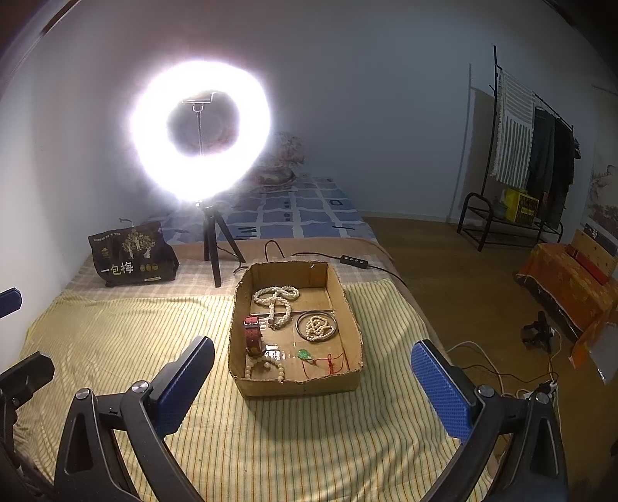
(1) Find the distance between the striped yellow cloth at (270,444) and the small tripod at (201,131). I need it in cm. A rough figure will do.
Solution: ~54 cm
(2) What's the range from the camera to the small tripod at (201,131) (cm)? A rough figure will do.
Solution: ~38 cm
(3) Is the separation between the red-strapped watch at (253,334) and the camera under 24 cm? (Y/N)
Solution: N
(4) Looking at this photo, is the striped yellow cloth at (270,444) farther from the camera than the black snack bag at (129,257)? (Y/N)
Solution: N
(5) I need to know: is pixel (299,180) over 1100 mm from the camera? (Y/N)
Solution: Y
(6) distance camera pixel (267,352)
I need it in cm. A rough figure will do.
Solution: ~36 cm
